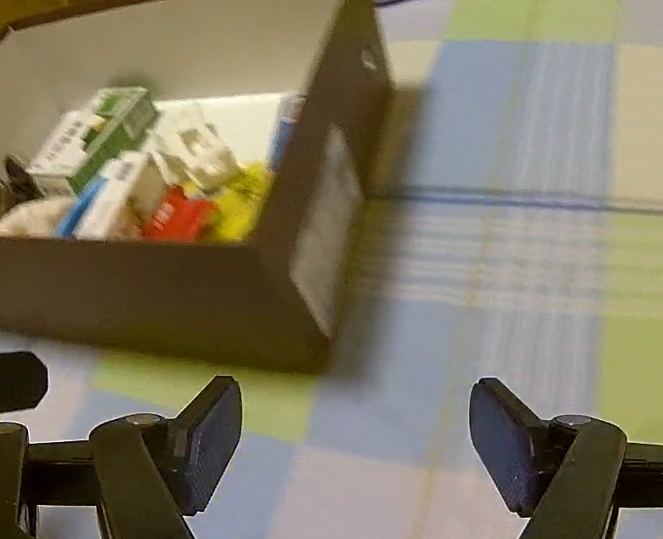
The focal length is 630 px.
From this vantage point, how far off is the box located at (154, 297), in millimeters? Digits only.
316
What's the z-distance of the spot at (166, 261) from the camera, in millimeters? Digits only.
282
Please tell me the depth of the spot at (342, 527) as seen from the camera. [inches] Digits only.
11.5
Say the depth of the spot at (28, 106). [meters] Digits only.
0.539
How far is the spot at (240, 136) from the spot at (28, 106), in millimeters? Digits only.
225
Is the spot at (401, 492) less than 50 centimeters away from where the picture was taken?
yes
